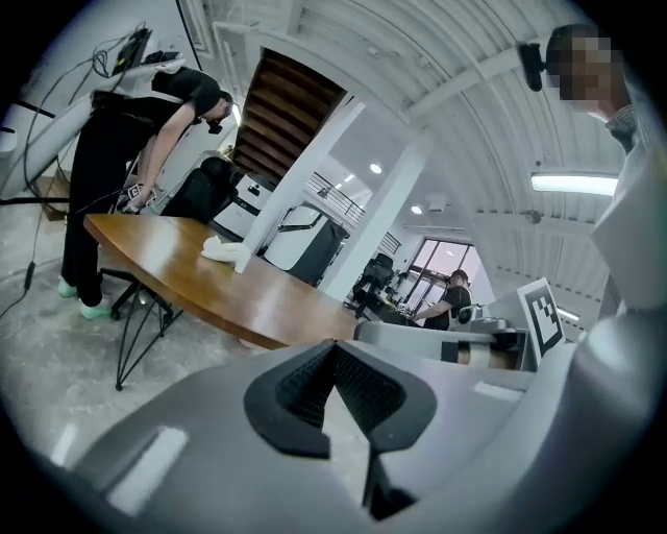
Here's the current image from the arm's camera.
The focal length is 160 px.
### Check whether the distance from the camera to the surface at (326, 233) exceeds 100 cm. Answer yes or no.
Yes

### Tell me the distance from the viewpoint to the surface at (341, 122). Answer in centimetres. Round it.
Around 129 cm.

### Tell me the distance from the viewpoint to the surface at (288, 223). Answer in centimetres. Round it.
It's 172 cm away.

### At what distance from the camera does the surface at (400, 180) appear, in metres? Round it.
I'd say 1.39 m.

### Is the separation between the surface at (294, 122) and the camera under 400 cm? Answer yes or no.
Yes

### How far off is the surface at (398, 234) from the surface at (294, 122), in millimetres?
roughly 6392 mm

